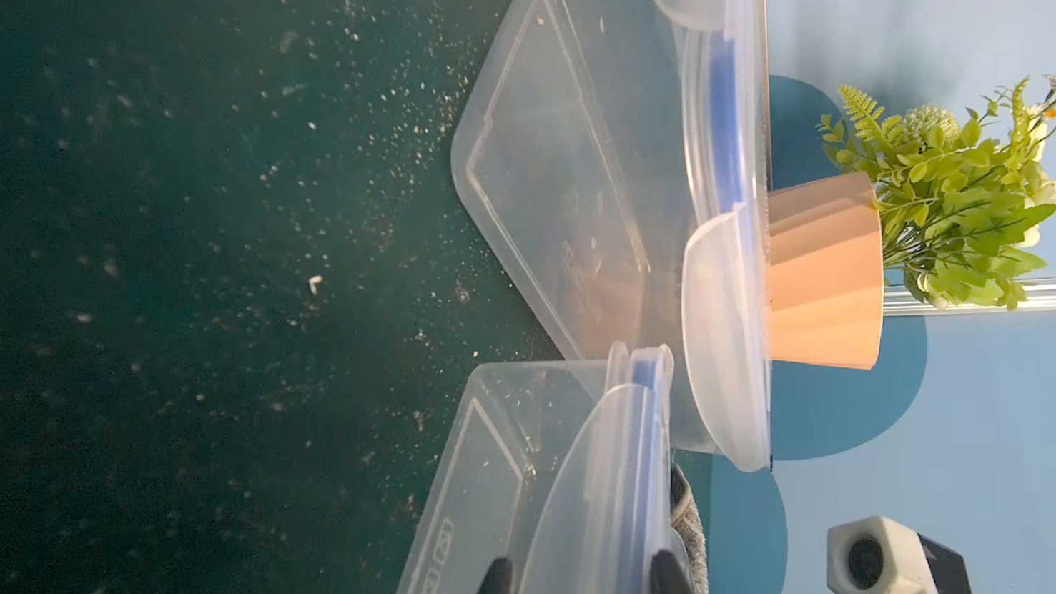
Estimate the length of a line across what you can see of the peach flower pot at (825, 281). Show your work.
True size ≈ 17.7 cm
Opposite edges: (826, 179), (826, 365)
Apparent size = 365 − 179 = 186 px
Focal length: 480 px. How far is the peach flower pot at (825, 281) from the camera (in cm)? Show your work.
Depth = focal length × true size ÷ apparent size = 480 × 17.7 ÷ 186 = 45.7 cm
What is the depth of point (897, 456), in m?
0.66
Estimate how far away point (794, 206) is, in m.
0.47
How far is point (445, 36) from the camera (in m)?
0.14
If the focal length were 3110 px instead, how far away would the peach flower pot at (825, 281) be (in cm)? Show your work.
Depth = focal length × true size ÷ apparent size = 3110 × 17.7 ÷ 186 = 296.0 cm
